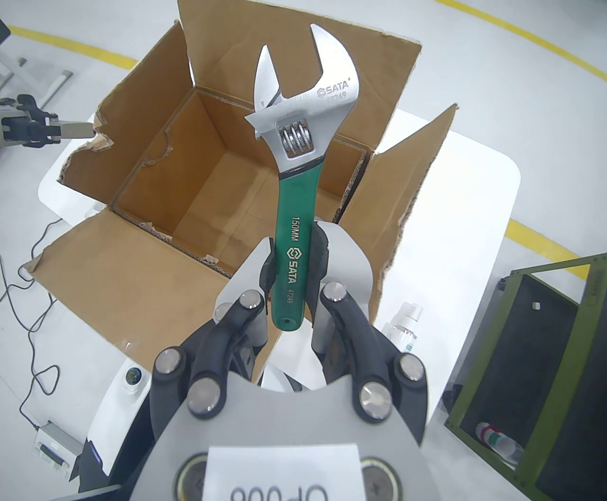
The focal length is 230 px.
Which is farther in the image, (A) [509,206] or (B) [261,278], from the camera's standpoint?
(A) [509,206]

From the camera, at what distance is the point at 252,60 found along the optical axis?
0.797 ft

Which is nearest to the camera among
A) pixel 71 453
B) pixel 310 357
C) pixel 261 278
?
pixel 261 278

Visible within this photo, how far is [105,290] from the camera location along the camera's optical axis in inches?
8.82

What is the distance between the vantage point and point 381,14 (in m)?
1.41

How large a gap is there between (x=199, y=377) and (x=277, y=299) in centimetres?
7.1

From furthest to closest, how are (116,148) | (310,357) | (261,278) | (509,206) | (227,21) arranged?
1. (509,206)
2. (310,357)
3. (116,148)
4. (227,21)
5. (261,278)

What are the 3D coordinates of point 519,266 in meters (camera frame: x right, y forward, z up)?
(0.954, 0.892, -0.106)

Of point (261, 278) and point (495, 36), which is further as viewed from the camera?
point (495, 36)

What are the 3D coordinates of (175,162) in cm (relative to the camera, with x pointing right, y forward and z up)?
(-19.8, 37.5, 13.3)

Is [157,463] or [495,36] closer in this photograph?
[157,463]

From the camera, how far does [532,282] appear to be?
75.8cm

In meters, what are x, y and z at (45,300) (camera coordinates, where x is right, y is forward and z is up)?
(-1.317, 1.125, -0.311)

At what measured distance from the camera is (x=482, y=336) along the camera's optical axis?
33.26 inches

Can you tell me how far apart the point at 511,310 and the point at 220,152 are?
1084 mm

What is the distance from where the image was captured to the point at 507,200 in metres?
0.43

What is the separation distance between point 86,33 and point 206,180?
2398mm

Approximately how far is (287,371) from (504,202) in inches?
20.78

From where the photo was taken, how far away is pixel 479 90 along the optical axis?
1.22m

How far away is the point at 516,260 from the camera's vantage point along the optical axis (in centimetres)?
90.1

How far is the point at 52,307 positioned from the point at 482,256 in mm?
1790

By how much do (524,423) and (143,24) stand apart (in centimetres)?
308.8

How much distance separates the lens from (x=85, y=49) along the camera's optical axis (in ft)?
5.09
